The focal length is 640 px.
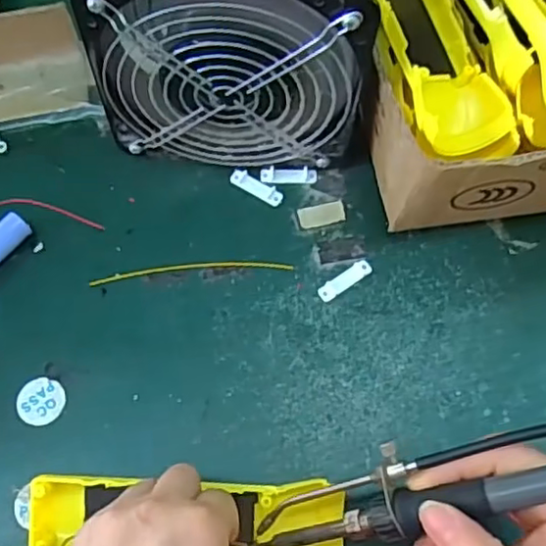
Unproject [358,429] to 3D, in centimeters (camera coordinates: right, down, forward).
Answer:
(4.9, 9.0, 37.2)

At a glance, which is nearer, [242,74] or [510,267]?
[242,74]

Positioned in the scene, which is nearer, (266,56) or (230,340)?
(266,56)

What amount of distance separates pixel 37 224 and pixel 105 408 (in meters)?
0.13

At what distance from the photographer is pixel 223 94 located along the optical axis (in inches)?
14.39

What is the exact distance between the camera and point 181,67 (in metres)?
0.35

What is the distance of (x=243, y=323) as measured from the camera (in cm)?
39.5

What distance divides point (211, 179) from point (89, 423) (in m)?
0.18

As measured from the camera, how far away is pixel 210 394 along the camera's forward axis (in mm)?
376

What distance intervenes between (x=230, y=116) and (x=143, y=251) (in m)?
0.10

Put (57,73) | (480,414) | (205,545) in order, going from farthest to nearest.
(57,73) > (480,414) > (205,545)

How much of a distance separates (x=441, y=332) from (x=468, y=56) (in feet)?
0.53

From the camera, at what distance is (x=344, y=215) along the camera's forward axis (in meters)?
0.42

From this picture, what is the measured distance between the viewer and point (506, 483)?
0.872ft

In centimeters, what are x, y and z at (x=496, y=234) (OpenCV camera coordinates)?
(14.5, -2.5, 42.6)

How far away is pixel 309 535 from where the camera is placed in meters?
0.30

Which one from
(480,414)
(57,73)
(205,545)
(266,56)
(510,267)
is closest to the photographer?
(205,545)

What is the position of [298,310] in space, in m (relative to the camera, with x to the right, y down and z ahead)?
(0.016, 0.023, 0.400)

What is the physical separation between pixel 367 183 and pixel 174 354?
0.554ft

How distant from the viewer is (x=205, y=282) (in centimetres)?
40.3

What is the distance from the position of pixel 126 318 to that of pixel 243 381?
0.271 feet

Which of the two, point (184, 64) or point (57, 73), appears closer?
point (184, 64)

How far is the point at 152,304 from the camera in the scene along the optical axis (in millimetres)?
398
